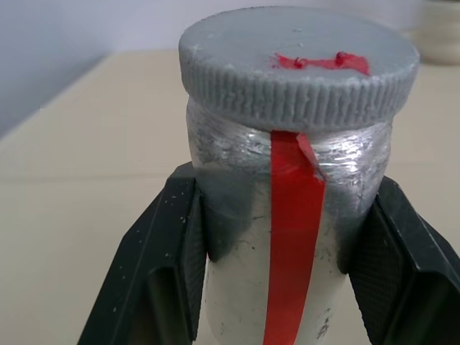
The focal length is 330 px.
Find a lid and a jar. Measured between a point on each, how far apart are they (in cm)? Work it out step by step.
Lid: pixel (299, 66), depth ≈ 5.8 cm
Jar: pixel (287, 223), depth ≈ 6.3 cm
Offset across the image ≈ 2.9 cm
Depth offset = 6.3 − 5.8 = 0.5 cm
Distance = √(offset across the image² + depth offset²) = √(2.9² + 0.5²) = 2.9 cm
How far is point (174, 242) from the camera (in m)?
0.060
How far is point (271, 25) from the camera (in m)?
0.075
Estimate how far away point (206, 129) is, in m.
0.063
